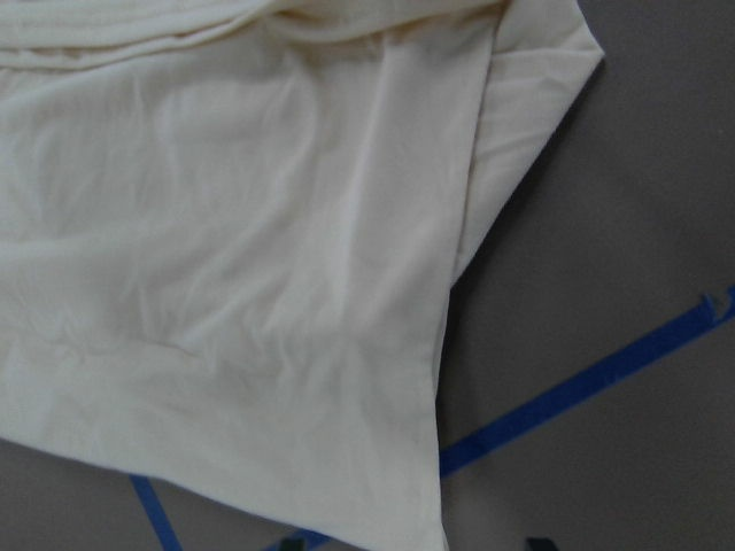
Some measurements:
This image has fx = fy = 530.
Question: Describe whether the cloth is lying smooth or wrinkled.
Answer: Wrinkled, with some folds.

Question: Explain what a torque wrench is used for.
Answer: It tightens bolts or nuts to a set torque.

Question: depth of the spot at (x=714, y=413)
(Unit: millimeters)
Answer: 196

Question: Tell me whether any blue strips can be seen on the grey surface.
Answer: Yes, there are.

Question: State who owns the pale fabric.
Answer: Can't tell from the photo.

Question: I need to know which is nearer the camera, the spot at (x=686, y=423) or the spot at (x=107, y=264).
Answer: spot at (x=686, y=423)

Question: Straight-line distance, the shirt near (x=230, y=288) to the spot at (x=510, y=343)? (Unit: millimeters)
Answer: 130

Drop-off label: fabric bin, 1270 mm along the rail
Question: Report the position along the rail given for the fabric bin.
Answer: The fabric bin is at 1270 mm along the rail.

Question: I'd like the distance from the camera to the shirt near (x=230, y=288). (Unit: millimeters)
Answer: 252

